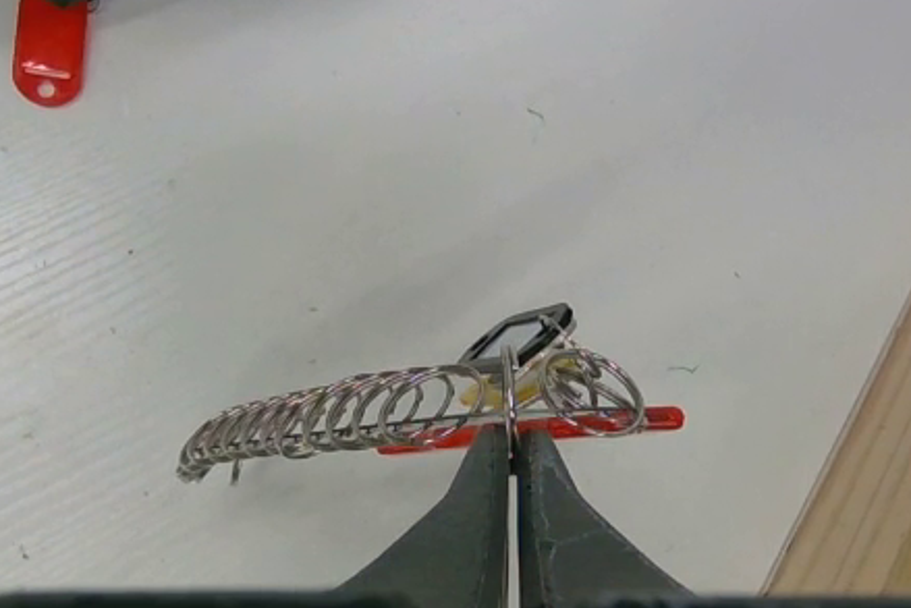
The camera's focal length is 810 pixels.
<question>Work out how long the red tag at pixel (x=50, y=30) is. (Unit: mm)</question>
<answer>36 millimeters</answer>
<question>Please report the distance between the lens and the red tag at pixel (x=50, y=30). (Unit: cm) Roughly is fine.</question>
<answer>29 centimeters</answer>
